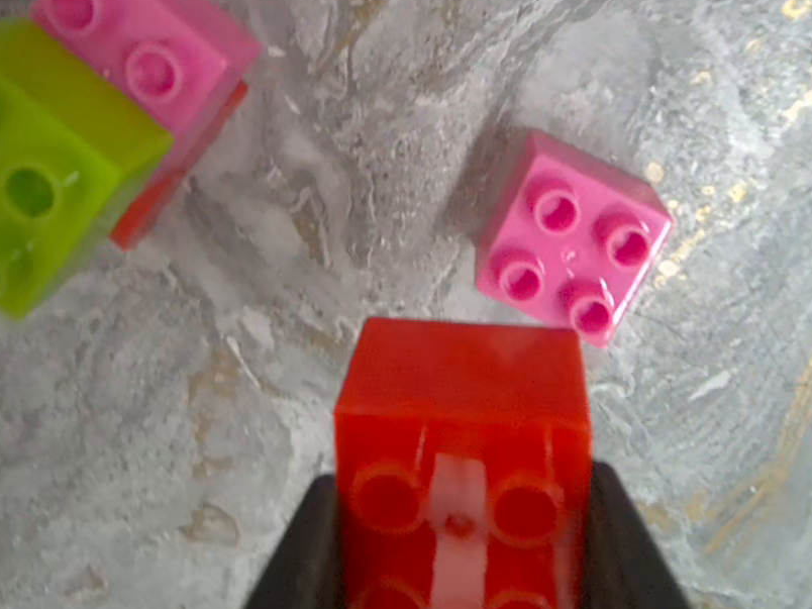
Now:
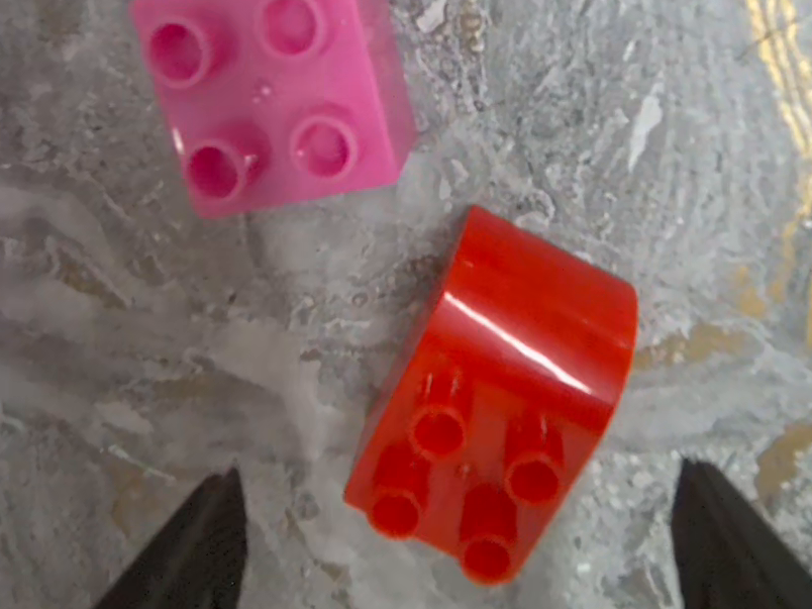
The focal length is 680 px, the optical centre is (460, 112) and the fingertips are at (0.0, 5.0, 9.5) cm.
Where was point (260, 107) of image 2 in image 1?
[574, 270]
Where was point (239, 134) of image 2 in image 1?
[545, 270]
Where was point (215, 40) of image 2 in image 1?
[582, 224]
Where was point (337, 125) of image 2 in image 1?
[605, 308]
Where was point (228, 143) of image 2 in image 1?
[544, 276]
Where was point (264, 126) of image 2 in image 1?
[568, 281]
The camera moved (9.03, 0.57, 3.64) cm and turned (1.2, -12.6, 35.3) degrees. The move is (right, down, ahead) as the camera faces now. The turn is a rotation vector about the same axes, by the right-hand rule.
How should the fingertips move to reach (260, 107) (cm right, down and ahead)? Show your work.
Same point in image 1: (574, 270)
Lens distortion: small
Corrected for the turn = (574, 270) rotated by (-1.2, 12.6, -35.3) degrees = (811, 147)
Shift in x = 811 - 260 = 551 px
Pixels from centre = 811 - 460 = 351 px
Depth = (focal length × move right - pixels from centre × move ahead) / shift = (680 × 9.03 - 351 × 3.64) / 551 = (6140.4 - 1277.64) / 551 = 4862.76 / 551 = 8.8 cm
Right of the camera = (x - centre x) × depth / focal length = (260 - 460) × 8.8 / 680 = -2.6 cm
Down from the camera = (y - centre y) × depth / focal length = (107 - 112) × 8.8 / 680 = -0.1 cm
From the fingertips = (right, down, depth) - fingertips = (-2.6, -0.1, 8.8) - (0.0, 5.0, 9.5) = (-2.6, -5.1, -0.7) cm
Between the fingers? no
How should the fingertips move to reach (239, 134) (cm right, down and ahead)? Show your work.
Same point in image 1: (545, 270)
Lens distortion: small
Corrected for the turn = (545, 270) rotated by (-1.2, 12.6, -35.3) degrees = (783, 165)
Shift in x = 783 - 239 = 544 px
Pixels from centre = 783 - 460 = 323 px
Depth = (focal length × move right - pixels from centre × move ahead) / shift = (680 × 9.03 - 323 × 3.64) / 544 = (6140.4 - 1175.72) / 544 = 4964.68 / 544 = 9.1 cm
Right of the camera = (x - centre x) × depth / focal length = (239 - 460) × 9.1 / 680 = -3.0 cm
Down from the camera = (y - centre y) × depth / focal length = (134 - 112) × 9.1 / 680 = 0.3 cm
From the fingertips = (right, down, depth) - fingertips = (-3.0, 0.3, 9.1) - (0.0, 5.0, 9.5) = (-3.0, -4.7, -0.4) cm
Between the fingers? no
